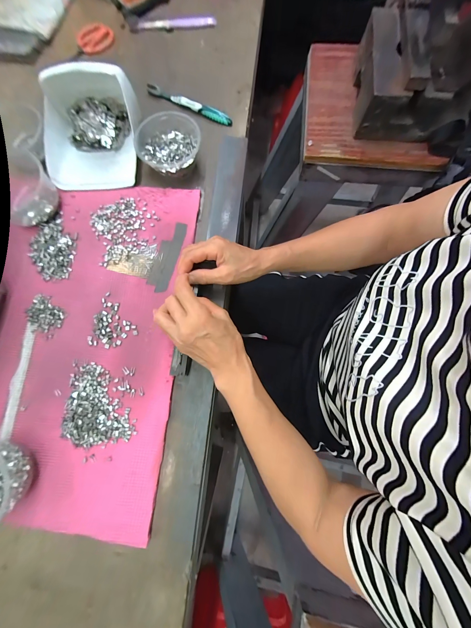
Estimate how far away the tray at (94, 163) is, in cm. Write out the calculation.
Edge pixels: (89, 61), (89, 190)
True size ~ 21.5 cm
Apparent size = 190 - 61 = 129 px
Focal length ~ 230 px
Distance = focal length * true size / apparent size = 230 * 21.5 / 129 = 38.3 cm
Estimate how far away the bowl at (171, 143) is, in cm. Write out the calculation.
Edge pixels: (134, 143), (200, 143)
True size ~ 11.4 cm
Apparent size = 200 - 134 = 66 px
Distance = focal length * true size / apparent size = 230 * 11.4 / 66 = 39.7 cm
